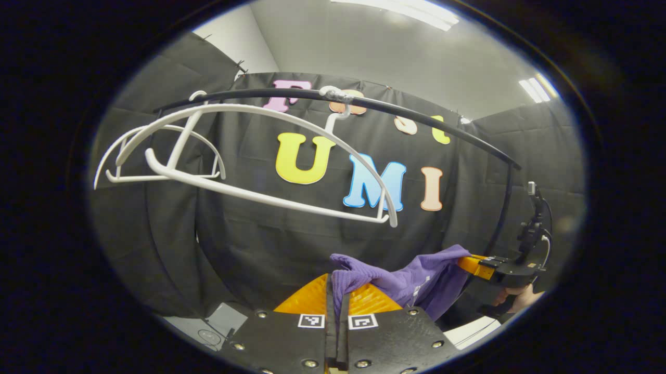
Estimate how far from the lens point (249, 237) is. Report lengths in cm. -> 77.3
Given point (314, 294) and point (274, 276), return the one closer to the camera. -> point (314, 294)
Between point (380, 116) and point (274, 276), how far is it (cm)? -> 125.1
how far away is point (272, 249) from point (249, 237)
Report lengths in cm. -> 14.6
